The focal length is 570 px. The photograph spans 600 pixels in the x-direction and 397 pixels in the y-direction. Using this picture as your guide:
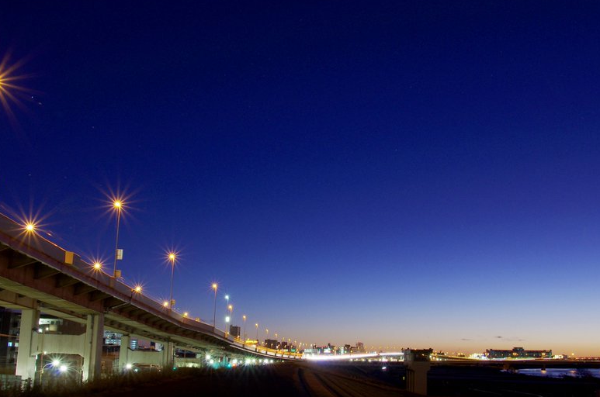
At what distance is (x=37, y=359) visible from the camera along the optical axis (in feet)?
152

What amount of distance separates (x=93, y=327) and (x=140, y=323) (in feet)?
48.9

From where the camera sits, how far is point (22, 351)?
45893mm

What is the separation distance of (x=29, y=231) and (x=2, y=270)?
2314 mm

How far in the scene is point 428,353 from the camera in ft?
217

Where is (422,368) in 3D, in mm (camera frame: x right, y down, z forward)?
(13772, 19101, 63471)

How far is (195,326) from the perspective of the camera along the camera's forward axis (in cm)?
7539

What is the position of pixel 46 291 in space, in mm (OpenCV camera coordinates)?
(-15193, 5566, 34484)

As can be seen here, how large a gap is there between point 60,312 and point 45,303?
35.6 feet

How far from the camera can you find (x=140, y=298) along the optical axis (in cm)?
5074

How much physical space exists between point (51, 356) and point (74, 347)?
12.5 metres

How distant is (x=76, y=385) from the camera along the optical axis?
106 feet

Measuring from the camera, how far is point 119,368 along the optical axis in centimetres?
7166

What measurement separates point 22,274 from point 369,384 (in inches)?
2054

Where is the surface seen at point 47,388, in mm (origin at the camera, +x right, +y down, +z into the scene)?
(-12335, 9294, 28064)

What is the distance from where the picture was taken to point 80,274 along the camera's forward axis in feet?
120

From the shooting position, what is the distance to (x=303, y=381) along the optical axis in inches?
2362

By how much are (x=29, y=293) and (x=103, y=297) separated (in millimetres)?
9112
